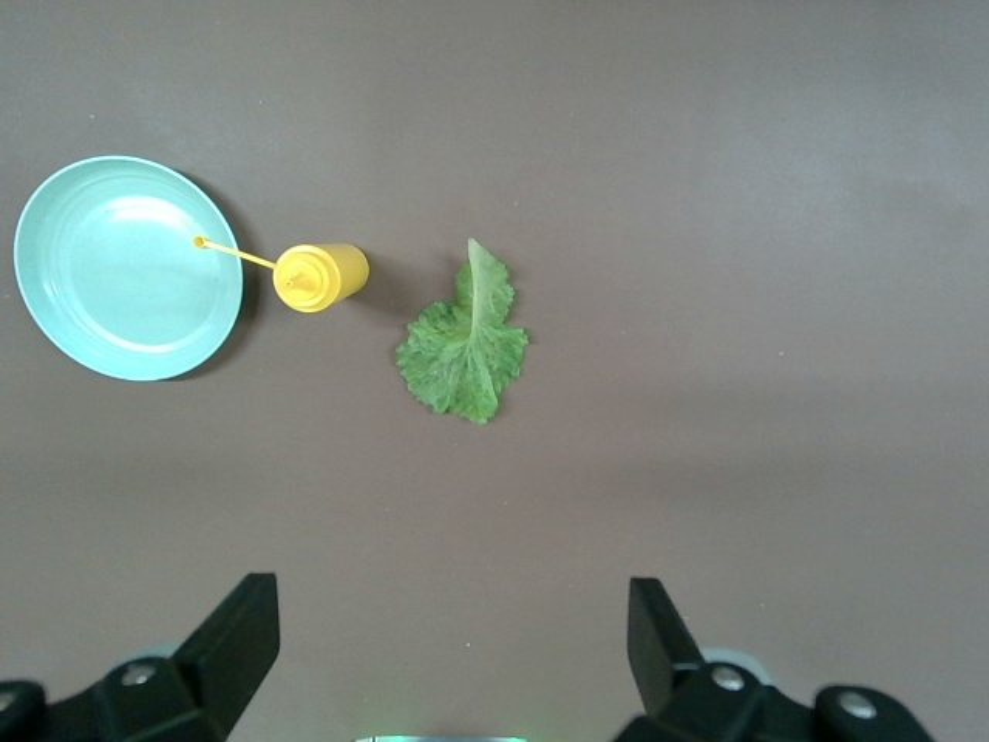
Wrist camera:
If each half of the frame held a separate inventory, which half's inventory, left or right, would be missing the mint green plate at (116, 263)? Right.
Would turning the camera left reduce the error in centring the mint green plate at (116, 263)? Yes.
